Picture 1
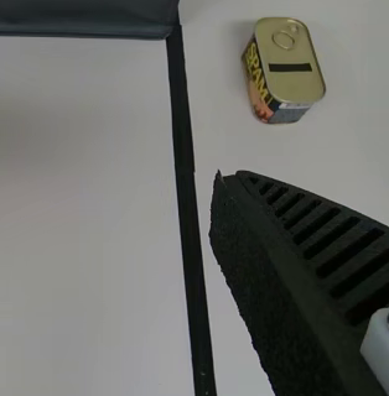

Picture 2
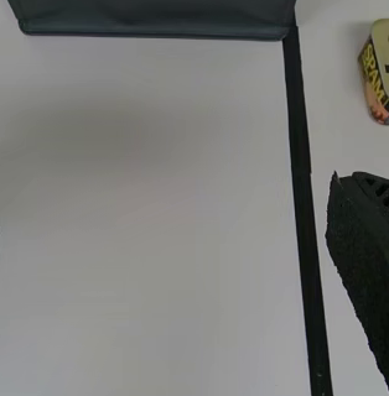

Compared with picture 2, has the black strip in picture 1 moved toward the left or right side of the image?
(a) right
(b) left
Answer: b
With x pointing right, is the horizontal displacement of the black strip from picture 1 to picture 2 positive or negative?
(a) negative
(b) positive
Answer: b
